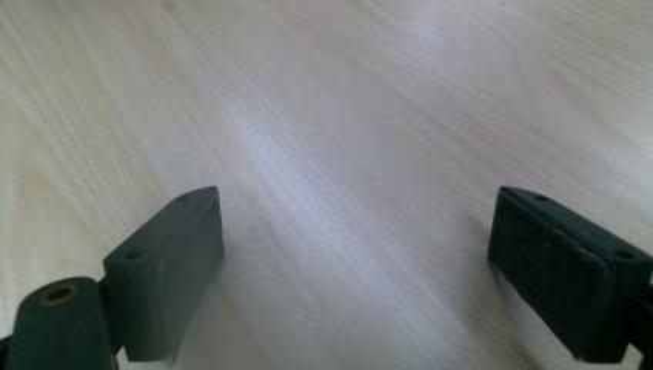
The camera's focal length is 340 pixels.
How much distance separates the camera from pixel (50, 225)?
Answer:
I'd estimate 10.8 cm.
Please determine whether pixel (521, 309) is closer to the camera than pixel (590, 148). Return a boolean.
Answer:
True
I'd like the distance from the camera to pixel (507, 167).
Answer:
Depth: 11.7 cm.
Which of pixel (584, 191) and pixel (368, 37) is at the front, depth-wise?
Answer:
Should be pixel (584, 191).
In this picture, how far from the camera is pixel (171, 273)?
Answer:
It's roughly 6.4 cm from the lens.
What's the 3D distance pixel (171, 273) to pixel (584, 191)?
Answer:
Just about 12.7 cm.
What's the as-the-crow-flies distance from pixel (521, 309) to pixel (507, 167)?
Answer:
Somewhere around 4.8 cm.
